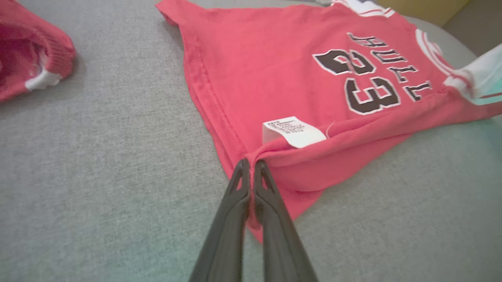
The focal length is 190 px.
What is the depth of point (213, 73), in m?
0.165
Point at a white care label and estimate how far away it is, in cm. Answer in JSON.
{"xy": [294, 132], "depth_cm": 11.6}
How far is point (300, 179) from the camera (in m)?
0.130
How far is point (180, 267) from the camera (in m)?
0.106
